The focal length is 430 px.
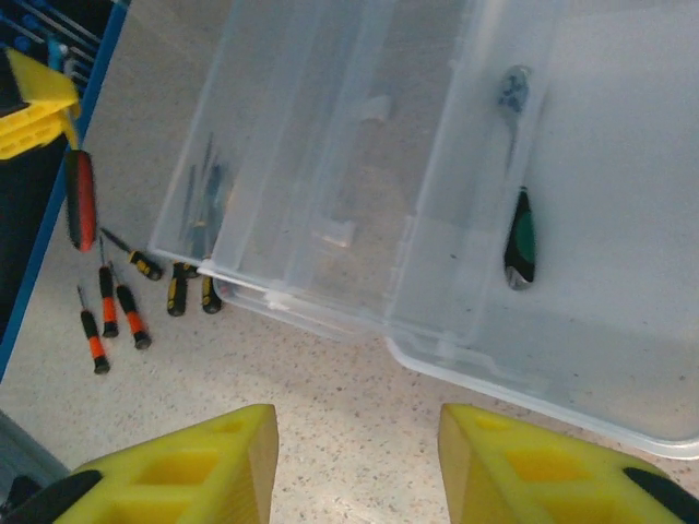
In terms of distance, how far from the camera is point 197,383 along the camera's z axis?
407mm

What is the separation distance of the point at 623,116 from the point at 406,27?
0.656 feet

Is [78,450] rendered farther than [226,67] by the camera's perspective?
Yes

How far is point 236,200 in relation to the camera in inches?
9.97

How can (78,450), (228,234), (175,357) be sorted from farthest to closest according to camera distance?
(78,450), (175,357), (228,234)

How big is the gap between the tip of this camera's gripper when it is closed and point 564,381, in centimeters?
20.3

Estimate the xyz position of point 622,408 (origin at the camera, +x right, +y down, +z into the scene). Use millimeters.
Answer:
(149, 78, 233)

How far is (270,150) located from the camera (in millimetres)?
263

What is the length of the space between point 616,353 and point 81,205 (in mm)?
337

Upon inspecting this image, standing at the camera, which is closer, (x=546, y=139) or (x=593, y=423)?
(x=593, y=423)

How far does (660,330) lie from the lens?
233 millimetres

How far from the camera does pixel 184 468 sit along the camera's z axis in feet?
0.235

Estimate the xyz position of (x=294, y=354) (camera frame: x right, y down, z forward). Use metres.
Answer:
(-0.047, 0.073, 0.356)

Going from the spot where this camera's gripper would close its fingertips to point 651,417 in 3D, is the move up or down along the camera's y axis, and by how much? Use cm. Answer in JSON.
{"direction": "down", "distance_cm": 4.6}

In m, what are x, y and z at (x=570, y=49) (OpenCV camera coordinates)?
(0.153, -0.151, 0.295)

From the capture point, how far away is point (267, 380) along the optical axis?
365mm

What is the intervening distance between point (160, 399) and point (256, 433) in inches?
16.08

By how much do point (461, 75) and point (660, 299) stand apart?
0.173 meters

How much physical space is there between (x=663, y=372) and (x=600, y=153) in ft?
0.447

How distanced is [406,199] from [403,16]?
0.177 meters

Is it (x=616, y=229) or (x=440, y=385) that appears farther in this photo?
(x=440, y=385)

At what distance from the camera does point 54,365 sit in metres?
0.551

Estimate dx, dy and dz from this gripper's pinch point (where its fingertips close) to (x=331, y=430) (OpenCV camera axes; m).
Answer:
(-0.016, 0.089, 0.229)

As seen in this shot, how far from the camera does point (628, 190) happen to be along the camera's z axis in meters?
0.256

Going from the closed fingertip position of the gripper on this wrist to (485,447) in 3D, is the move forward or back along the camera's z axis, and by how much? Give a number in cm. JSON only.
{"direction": "back", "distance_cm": 2.4}

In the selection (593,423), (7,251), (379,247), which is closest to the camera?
(593,423)

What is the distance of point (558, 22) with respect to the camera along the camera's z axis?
30.4cm
